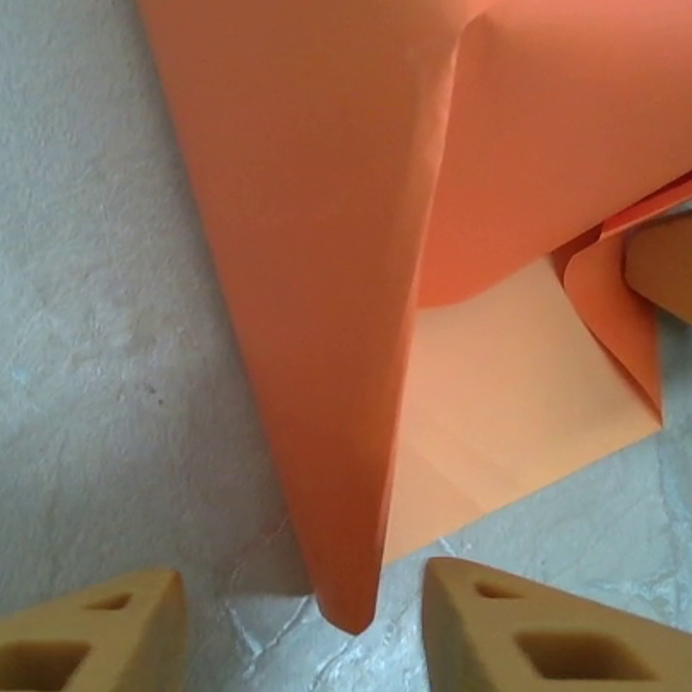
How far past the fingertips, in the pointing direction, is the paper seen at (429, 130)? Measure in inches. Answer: It's 0.3 inches.
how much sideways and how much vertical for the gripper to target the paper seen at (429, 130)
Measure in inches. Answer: Translate 0.6 inches right and 2.4 inches up.
